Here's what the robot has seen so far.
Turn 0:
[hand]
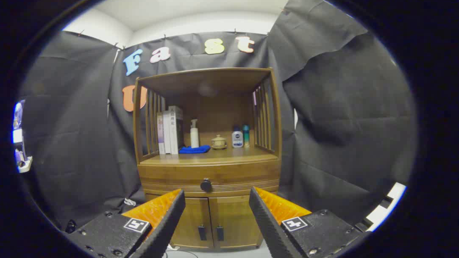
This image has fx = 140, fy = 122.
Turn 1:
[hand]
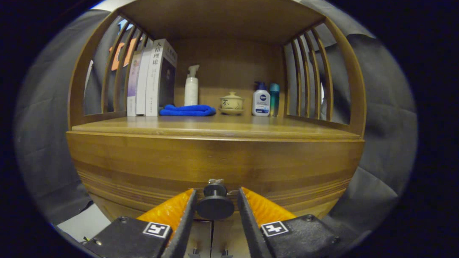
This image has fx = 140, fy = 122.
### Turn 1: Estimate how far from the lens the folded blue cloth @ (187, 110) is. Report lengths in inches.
The folded blue cloth @ (187, 110) sits about 16.0 inches away.

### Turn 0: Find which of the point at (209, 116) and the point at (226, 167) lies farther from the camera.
The point at (209, 116) is the more distant one.

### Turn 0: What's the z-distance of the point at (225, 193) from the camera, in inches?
Approximately 18.0 inches.

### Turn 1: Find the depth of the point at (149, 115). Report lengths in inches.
Close to 14.1 inches.

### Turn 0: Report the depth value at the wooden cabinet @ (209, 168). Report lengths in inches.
The wooden cabinet @ (209, 168) sits about 18.3 inches away.

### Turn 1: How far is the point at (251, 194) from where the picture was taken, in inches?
It's about 4.9 inches away.

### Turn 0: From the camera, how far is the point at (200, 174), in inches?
About 18.0 inches.

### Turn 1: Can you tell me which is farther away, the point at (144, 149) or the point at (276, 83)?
The point at (276, 83) is more distant.

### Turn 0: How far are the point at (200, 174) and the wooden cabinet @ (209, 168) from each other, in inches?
Approximately 1.7 inches.

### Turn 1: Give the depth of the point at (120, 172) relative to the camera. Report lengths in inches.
It's 5.0 inches away.

